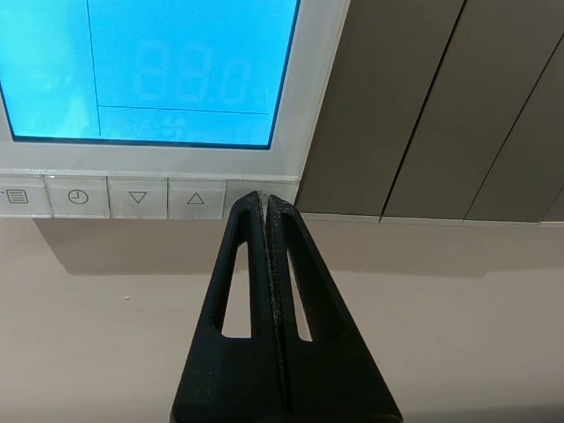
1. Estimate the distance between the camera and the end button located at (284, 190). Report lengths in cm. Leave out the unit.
12.5
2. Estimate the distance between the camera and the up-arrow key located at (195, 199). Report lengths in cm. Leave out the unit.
12.2
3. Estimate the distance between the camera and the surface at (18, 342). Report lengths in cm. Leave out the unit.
17.7
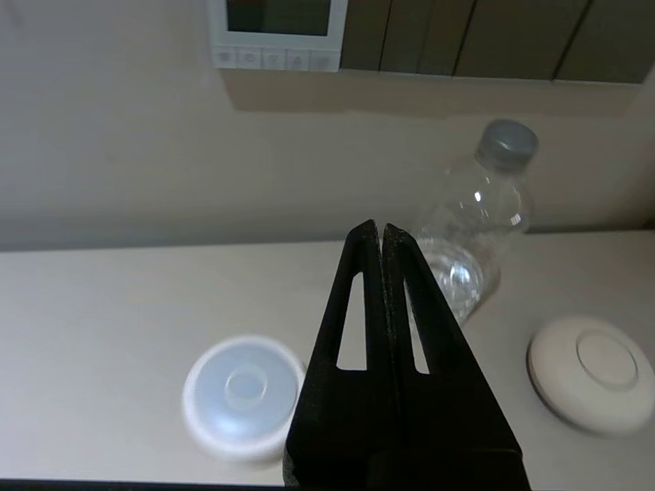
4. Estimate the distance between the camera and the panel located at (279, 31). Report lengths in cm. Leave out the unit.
29.0
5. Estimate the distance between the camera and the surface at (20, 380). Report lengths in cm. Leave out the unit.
32.8
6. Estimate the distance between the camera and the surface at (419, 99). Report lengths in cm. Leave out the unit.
35.8
